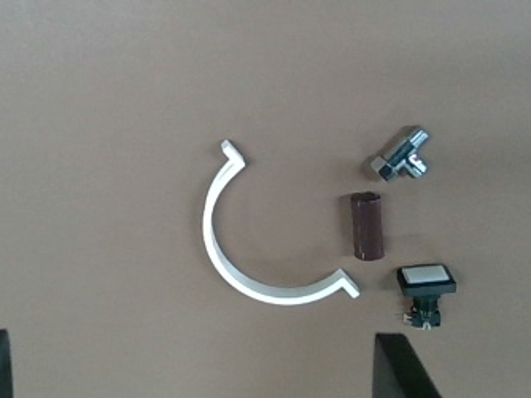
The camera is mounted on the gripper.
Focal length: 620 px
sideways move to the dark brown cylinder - 0.142 m right
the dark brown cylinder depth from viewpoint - 0.588 m
